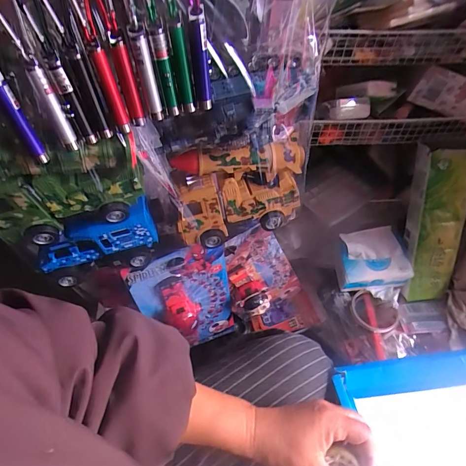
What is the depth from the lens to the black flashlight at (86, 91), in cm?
25.4
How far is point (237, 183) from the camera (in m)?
0.369
